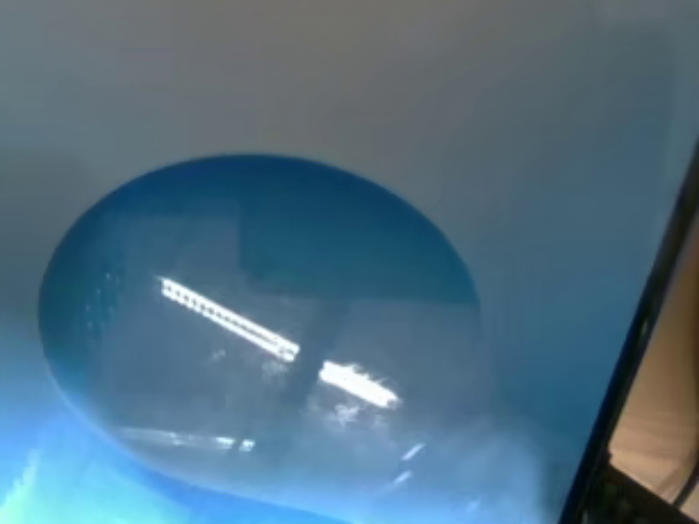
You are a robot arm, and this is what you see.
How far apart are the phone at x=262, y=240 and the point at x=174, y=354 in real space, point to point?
1.6 centimetres
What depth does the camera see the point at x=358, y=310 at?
7.9 centimetres
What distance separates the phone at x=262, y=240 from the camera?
7.4 centimetres
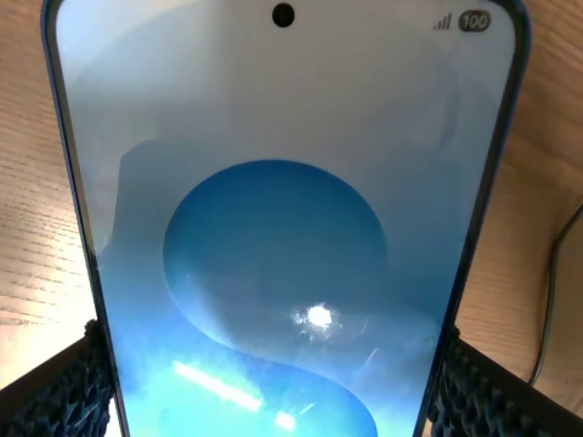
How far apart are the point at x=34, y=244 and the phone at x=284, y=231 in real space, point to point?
20.1 centimetres
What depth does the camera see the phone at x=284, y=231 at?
7.7 centimetres
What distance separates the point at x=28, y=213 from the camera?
21.0 centimetres
